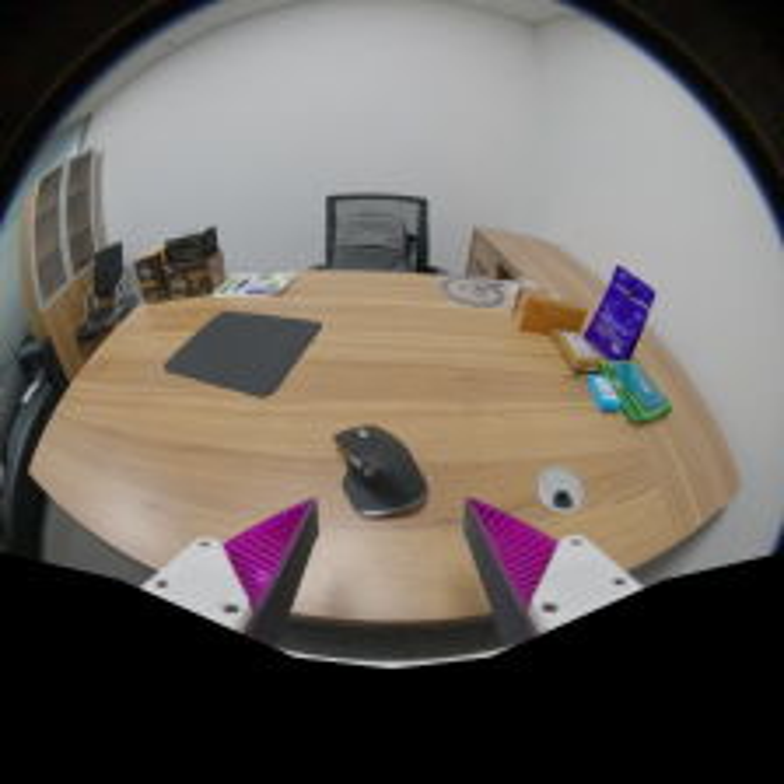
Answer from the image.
gripper opening for the dark mouse at pixel 383,477 = 7cm.
lens-to-dark mouse at pixel 383,477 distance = 29cm.
